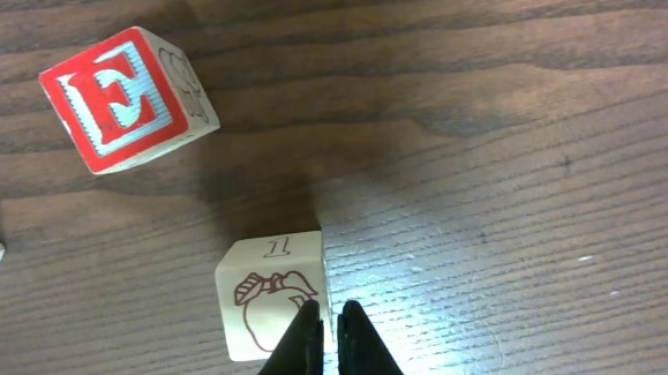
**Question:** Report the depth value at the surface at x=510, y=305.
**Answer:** About 13.7 cm from the camera.

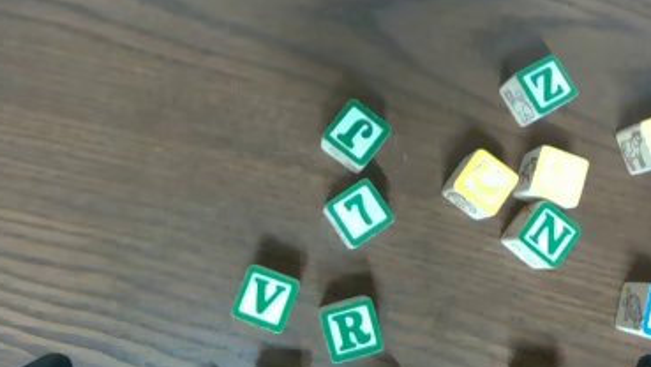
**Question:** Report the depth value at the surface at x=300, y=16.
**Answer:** About 37.6 cm from the camera.

